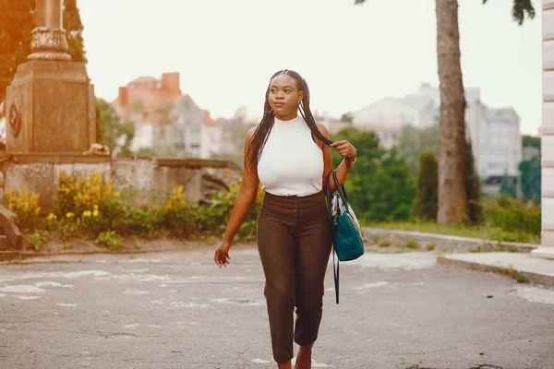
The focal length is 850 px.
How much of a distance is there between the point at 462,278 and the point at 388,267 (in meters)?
1.49

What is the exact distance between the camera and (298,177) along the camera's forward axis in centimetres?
467

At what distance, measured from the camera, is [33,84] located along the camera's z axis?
13.2 m

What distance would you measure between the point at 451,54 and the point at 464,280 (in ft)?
31.0

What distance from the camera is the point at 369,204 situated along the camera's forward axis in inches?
1215

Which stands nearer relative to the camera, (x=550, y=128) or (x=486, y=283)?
(x=486, y=283)

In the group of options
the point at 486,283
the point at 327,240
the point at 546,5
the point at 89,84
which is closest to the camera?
the point at 327,240

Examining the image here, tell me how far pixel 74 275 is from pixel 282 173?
5.29 metres

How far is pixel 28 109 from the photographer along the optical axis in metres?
13.3

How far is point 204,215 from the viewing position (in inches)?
542

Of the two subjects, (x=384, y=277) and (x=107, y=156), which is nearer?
(x=384, y=277)

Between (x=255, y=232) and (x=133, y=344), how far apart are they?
319 inches

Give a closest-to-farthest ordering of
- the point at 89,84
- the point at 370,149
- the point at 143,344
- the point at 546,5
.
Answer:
the point at 143,344 → the point at 546,5 → the point at 89,84 → the point at 370,149

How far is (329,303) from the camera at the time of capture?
26.7 feet

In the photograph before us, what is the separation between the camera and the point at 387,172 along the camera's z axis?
31.3 metres

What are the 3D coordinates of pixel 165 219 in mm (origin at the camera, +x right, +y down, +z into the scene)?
(-1733, 539, 13242)

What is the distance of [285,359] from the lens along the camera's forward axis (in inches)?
180

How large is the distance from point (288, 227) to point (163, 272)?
559 cm

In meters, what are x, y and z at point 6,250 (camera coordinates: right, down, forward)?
(-3.44, 0.84, 10.78)

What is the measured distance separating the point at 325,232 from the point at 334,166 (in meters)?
33.0

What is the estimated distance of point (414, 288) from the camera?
30.4 feet

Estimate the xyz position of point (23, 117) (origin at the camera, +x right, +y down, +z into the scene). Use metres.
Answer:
(-4.00, -1.06, 13.42)

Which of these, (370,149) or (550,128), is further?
(370,149)
